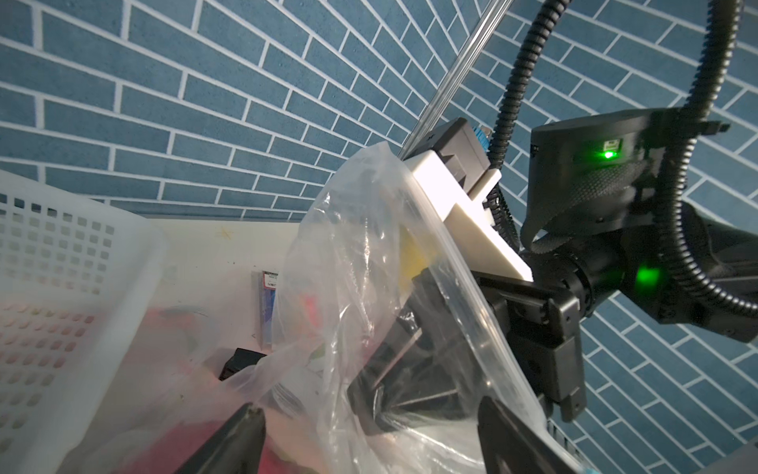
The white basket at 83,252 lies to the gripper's left.
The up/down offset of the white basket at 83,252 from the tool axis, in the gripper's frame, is 3.1 cm down.
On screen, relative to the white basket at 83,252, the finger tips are lower.
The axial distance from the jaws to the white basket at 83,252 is 17.9 cm.
